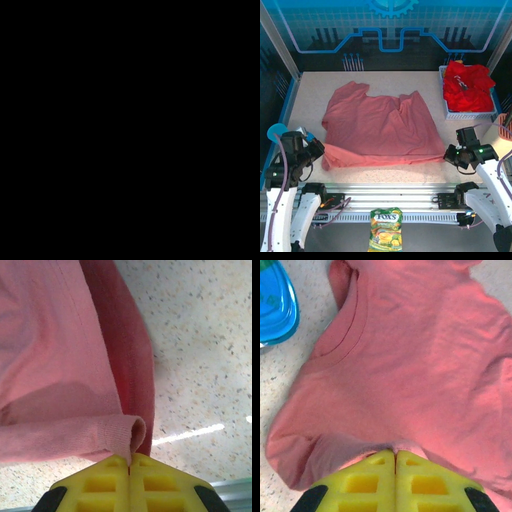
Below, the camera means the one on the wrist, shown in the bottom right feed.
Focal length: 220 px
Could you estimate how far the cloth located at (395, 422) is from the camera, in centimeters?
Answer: The distance from the camera to the cloth located at (395, 422) is 32.2cm.
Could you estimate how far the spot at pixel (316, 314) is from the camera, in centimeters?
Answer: The distance from the camera to the spot at pixel (316, 314) is 29.0cm.
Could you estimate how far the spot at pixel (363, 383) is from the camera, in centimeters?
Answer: The distance from the camera to the spot at pixel (363, 383) is 30.7cm.
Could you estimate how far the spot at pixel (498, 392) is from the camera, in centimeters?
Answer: The distance from the camera to the spot at pixel (498, 392) is 41.8cm.
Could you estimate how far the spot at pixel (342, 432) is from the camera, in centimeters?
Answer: The distance from the camera to the spot at pixel (342, 432) is 27.7cm.
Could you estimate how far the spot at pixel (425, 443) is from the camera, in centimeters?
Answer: The distance from the camera to the spot at pixel (425, 443) is 34.1cm.
